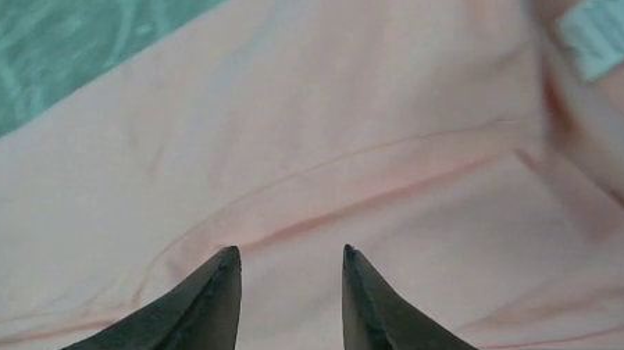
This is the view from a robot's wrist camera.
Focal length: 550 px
Would someone who claims the white label at (623, 15) lies left of the image centre be mistaken?
Yes

Are both of these false from the camera's view: 'the white label at (623, 15) is left of the gripper' and 'the gripper is right of the white label at (623, 15)'?
Yes

